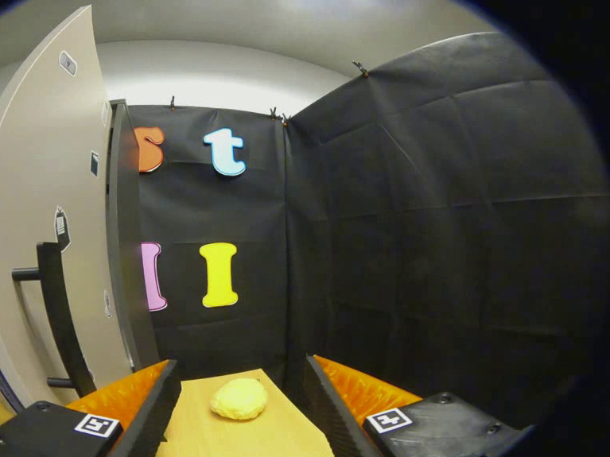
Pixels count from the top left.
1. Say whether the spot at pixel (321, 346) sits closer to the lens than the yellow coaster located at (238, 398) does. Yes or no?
No.
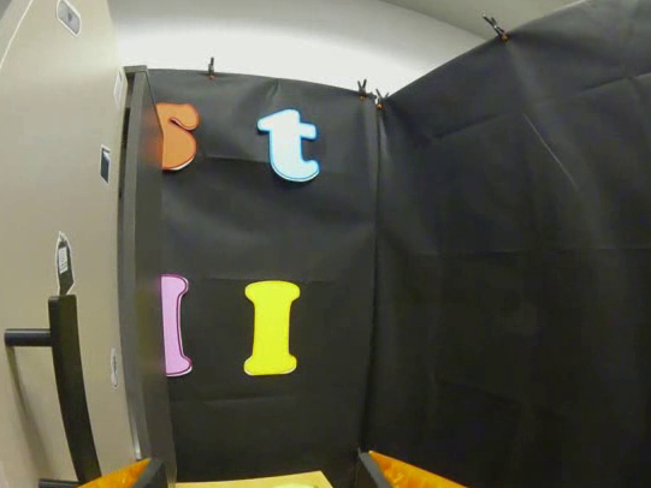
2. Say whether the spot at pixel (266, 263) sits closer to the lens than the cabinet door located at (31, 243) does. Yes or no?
No.
